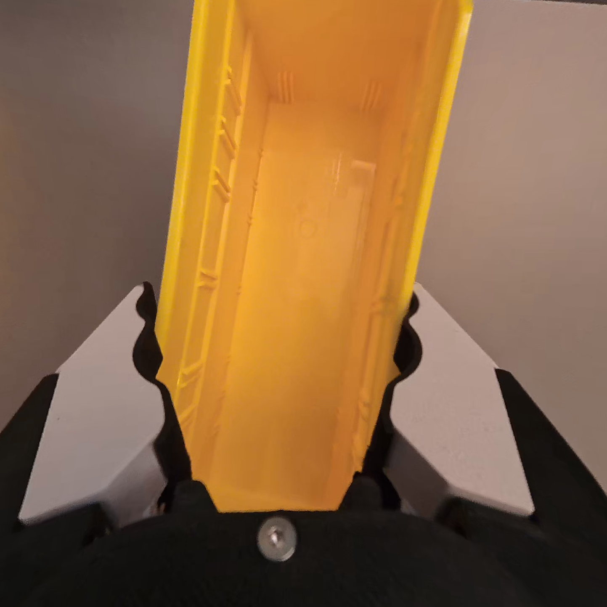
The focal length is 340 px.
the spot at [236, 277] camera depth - 20.2 cm.
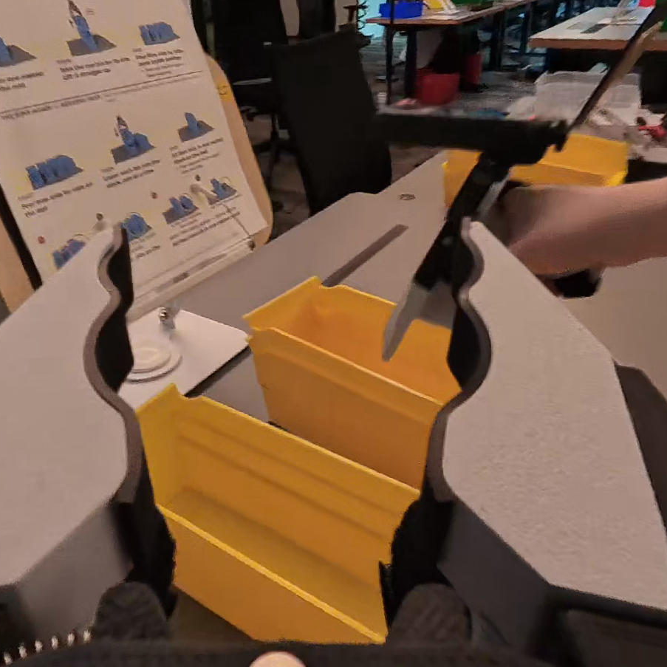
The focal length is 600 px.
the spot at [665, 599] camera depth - 6.6 cm.
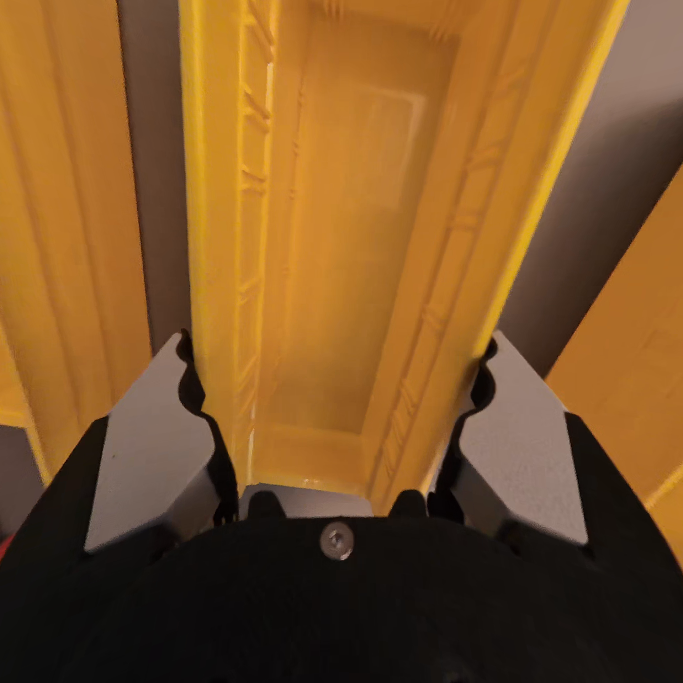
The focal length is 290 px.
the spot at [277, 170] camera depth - 14.1 cm.
